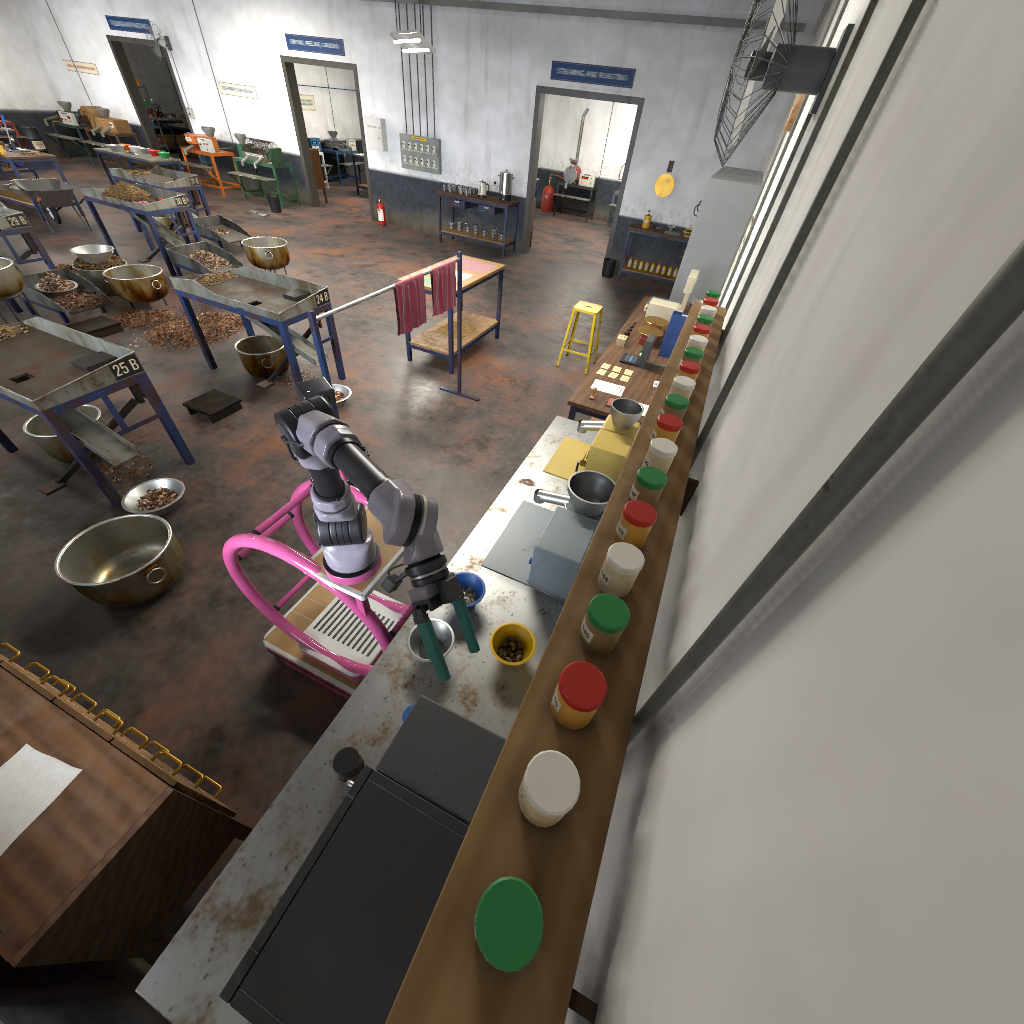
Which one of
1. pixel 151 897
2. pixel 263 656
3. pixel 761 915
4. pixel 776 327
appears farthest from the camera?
pixel 263 656

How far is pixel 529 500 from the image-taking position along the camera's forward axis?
1.955 meters

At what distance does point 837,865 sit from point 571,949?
12.64 inches

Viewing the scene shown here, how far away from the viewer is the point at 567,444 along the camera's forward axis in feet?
7.506

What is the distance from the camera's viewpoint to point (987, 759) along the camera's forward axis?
13.1 cm

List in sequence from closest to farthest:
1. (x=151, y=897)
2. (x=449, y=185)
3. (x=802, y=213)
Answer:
(x=802, y=213) < (x=151, y=897) < (x=449, y=185)

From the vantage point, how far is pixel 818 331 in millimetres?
472

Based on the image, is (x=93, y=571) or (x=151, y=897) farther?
(x=93, y=571)

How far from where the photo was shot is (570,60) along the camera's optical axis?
6.239 meters

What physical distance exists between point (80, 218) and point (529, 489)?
959.4cm

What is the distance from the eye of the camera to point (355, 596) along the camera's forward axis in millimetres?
1321

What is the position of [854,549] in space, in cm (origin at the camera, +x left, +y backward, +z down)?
(-20.1, -24.4, 2.2)

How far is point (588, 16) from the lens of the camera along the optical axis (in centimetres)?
586.7

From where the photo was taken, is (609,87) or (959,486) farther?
(609,87)

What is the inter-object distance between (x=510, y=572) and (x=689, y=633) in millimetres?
1139

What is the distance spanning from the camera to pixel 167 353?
4230 mm

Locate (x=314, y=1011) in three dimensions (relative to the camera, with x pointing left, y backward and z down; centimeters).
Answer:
(31.2, -65.8, 78.8)

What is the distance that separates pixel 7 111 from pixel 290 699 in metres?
16.753

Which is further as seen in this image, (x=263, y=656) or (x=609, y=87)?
(x=609, y=87)

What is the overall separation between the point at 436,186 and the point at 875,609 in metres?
10.247

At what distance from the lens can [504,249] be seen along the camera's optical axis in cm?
777.5

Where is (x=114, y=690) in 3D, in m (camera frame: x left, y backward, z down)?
(1.877, -1.970, 0.843)

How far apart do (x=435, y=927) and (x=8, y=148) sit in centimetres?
1209.5
